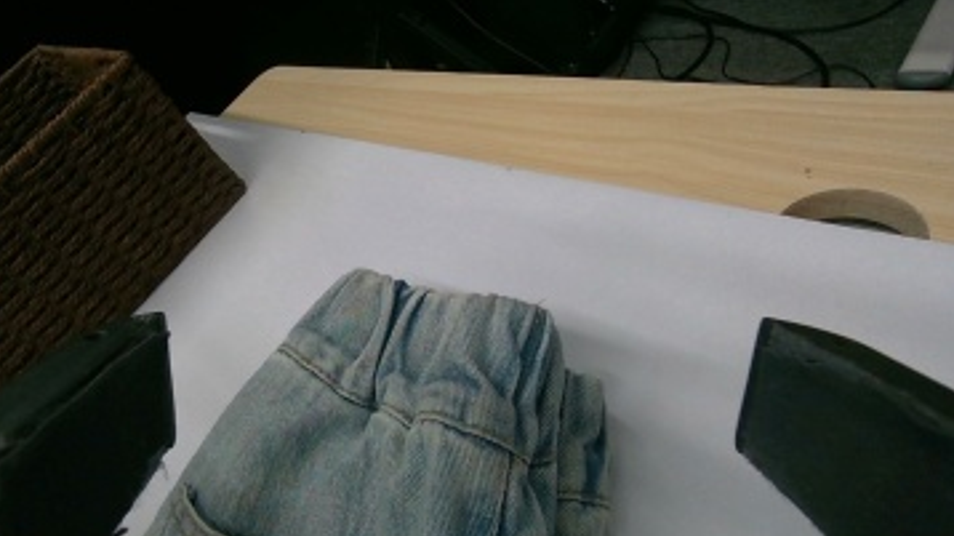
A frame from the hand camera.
A grasp on the elastic waistband at (459, 324) requires a jaw opening of about 1.7 inches.
The distance between the lens and the elastic waistband at (459, 324) is 7.0 inches.
